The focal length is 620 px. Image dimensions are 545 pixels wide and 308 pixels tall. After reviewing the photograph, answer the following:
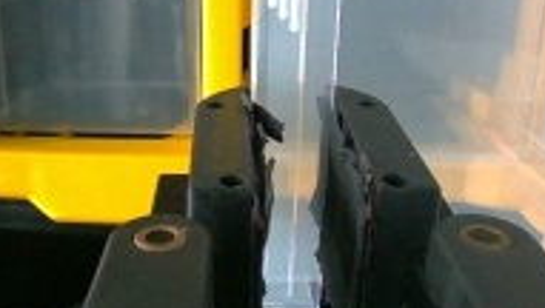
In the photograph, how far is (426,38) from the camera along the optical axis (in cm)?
18.6

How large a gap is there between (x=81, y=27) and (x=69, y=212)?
6.0 cm

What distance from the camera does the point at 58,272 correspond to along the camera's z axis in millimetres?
1261

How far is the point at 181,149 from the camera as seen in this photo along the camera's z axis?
19.7 centimetres

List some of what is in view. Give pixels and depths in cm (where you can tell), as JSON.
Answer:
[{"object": "clear plastic drawer", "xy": [483, 35]}, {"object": "yellow organizer", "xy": [55, 166], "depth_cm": 19.3}]

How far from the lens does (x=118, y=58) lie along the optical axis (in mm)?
196

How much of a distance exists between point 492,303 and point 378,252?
1.8 centimetres

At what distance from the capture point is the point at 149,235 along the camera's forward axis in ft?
0.240

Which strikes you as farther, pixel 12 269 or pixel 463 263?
pixel 12 269

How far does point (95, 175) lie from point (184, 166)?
2.9cm

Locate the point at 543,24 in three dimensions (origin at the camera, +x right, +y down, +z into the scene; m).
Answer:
(0.079, -0.038, 0.186)

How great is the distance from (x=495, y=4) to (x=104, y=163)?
128 mm

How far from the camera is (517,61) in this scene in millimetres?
189

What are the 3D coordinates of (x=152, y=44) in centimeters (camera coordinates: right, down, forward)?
(-3.9, -3.5, 19.5)

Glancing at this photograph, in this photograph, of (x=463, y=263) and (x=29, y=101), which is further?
(x=29, y=101)

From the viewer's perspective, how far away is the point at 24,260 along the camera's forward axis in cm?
126.3

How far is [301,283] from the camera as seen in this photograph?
0.327ft
